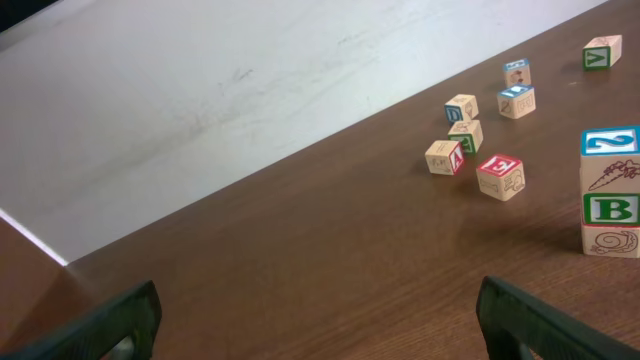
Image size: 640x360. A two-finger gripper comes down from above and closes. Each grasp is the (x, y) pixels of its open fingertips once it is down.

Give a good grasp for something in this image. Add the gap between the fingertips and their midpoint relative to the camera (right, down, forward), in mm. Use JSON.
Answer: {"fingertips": [[473, 202], [530, 166]], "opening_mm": 71, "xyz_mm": [183, 4, 325]}

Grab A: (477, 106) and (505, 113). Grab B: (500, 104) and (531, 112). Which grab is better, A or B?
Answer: B

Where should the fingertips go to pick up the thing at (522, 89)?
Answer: [[489, 121], [543, 93]]

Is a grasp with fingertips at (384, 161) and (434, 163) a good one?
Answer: No

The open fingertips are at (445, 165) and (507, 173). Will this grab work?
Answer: No

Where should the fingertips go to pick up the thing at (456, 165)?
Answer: [[421, 160], [475, 166]]

